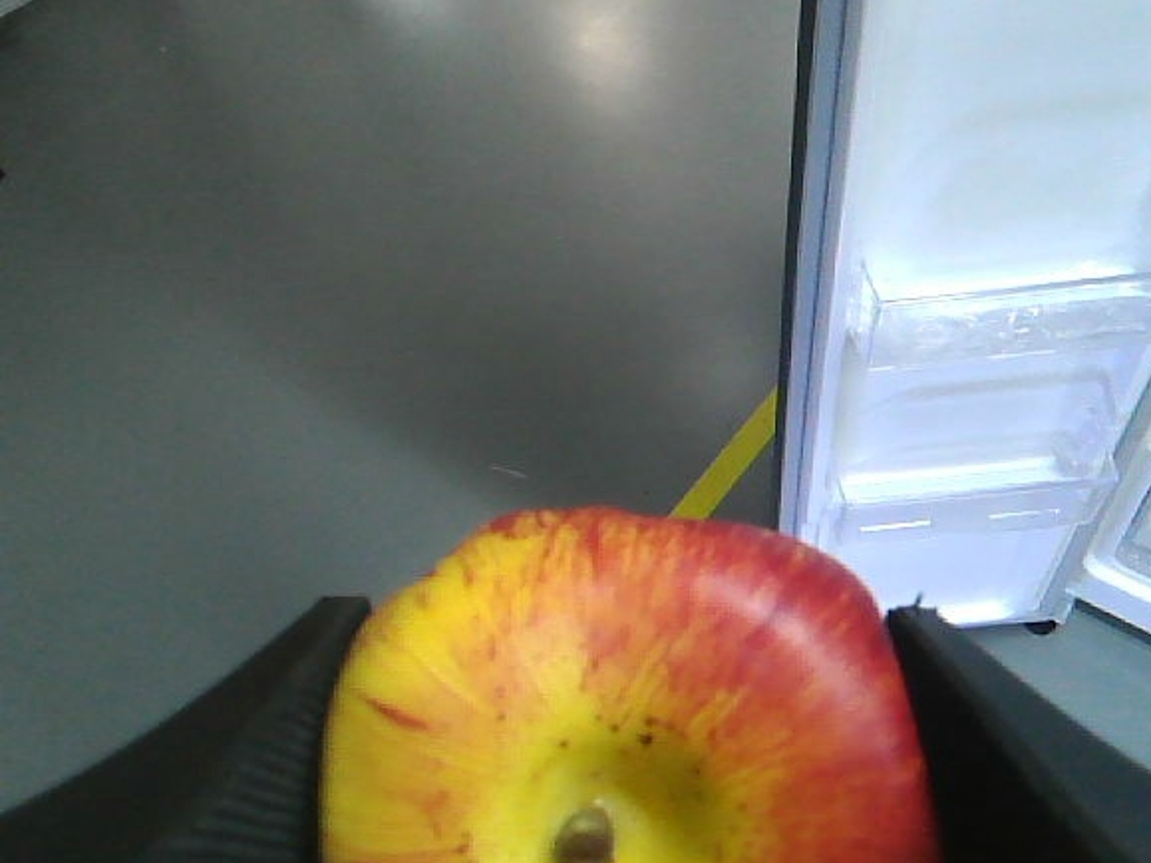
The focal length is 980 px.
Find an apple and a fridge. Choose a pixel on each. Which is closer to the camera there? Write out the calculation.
Apple: at (625, 722), depth ≈ 9.4 cm
Fridge: at (1026, 370), depth ≈ 94.4 cm
Depths: 9.4 < 94.4
Answer: apple
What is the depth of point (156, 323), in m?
1.98
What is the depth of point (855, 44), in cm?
65.0
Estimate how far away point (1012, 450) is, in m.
1.04
